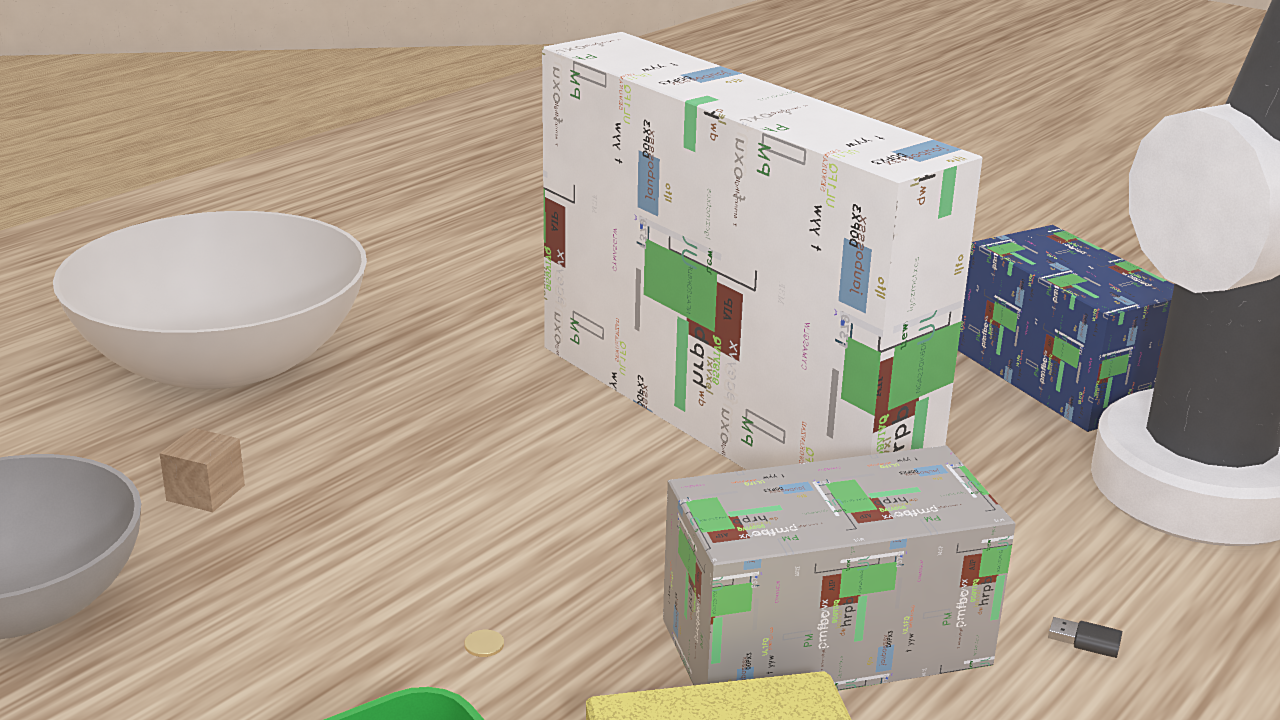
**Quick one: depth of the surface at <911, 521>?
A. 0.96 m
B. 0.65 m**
B.

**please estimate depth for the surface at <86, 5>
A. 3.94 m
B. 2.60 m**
A.

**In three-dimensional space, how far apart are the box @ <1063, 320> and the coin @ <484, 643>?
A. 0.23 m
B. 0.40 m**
B.

